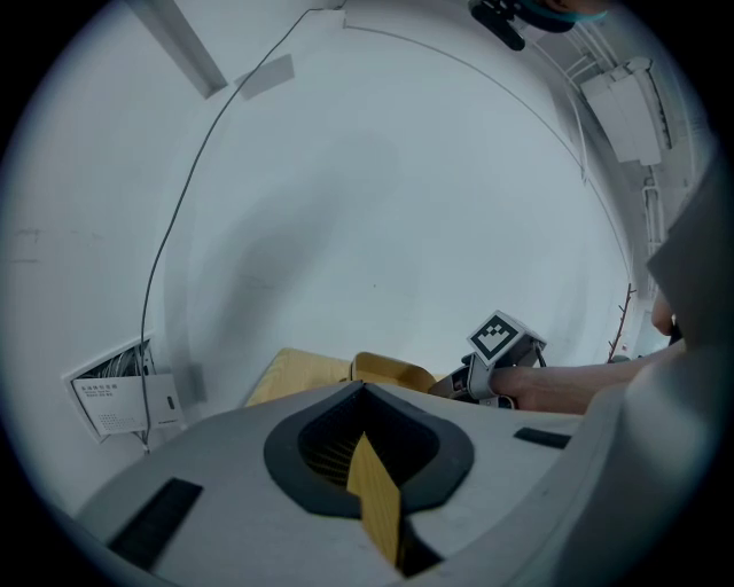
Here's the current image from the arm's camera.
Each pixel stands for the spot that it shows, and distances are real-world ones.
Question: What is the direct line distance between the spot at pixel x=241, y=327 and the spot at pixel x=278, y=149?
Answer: 20.9 inches

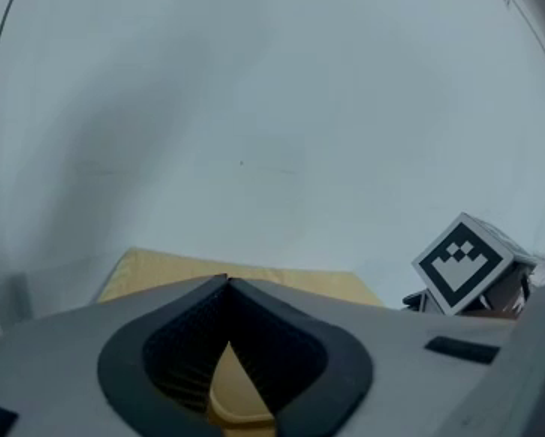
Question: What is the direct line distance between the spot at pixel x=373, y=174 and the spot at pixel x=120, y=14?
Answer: 28.1 inches

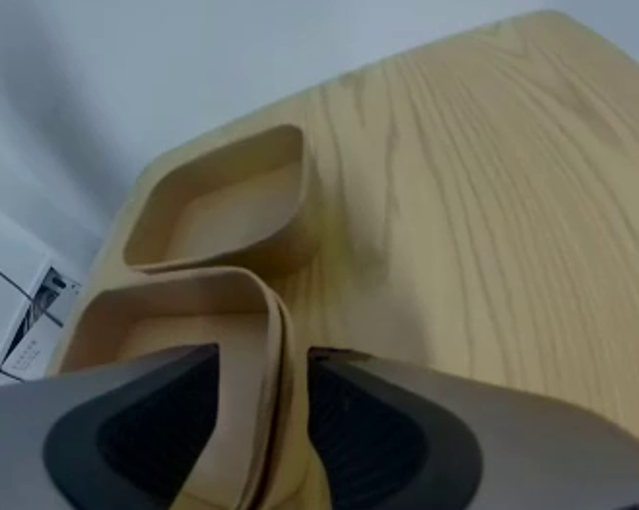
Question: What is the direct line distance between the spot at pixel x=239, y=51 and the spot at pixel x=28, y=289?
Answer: 29.1 inches

